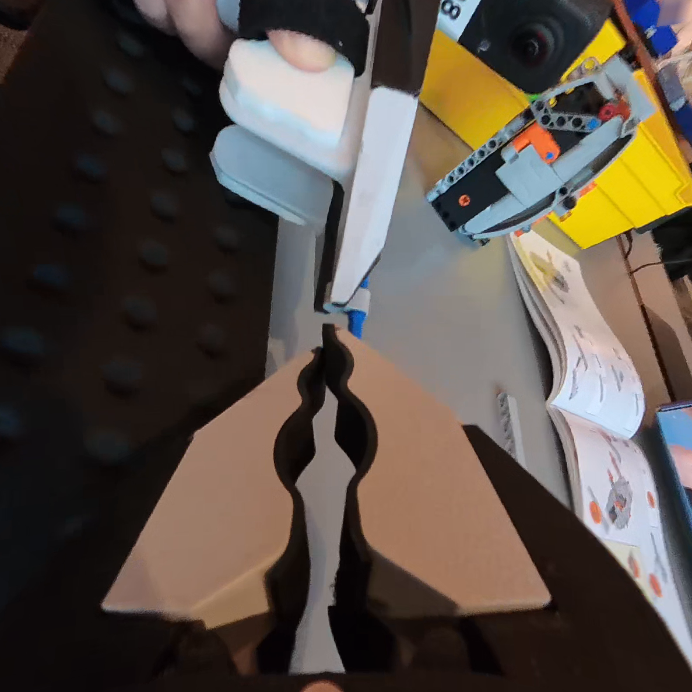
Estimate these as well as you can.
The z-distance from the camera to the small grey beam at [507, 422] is 28 centimetres.
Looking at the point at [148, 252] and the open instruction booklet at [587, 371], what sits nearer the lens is the point at [148, 252].
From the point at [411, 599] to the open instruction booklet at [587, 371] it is 32 centimetres.
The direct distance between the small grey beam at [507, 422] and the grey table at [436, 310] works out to 8 centimetres.
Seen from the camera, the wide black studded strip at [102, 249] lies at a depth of 14 centimetres.
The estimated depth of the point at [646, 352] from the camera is 52 centimetres.
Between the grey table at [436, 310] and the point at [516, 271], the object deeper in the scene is the point at [516, 271].
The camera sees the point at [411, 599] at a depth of 6 centimetres.
